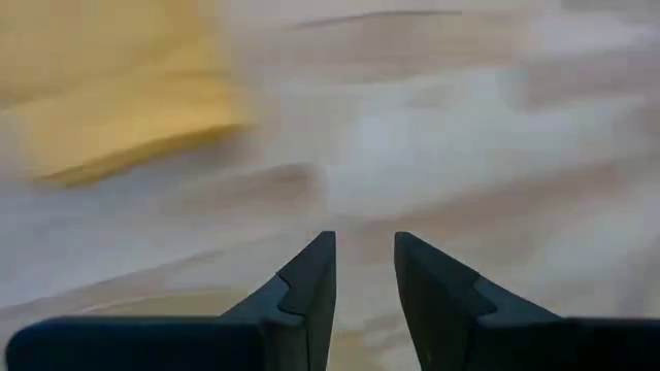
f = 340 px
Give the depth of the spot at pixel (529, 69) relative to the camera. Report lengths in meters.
0.260
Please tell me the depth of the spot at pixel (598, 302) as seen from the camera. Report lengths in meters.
0.322
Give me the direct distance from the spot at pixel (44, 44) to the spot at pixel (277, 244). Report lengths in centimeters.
17.7
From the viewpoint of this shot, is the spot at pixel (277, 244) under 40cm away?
yes
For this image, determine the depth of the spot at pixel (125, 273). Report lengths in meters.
0.213
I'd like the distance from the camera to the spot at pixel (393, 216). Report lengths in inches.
9.9
